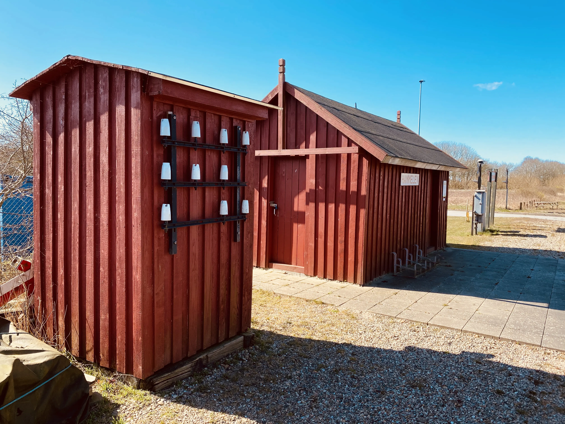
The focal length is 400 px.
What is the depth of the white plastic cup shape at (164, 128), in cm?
354.5
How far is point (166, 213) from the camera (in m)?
3.60
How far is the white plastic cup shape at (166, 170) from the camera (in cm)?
355.7
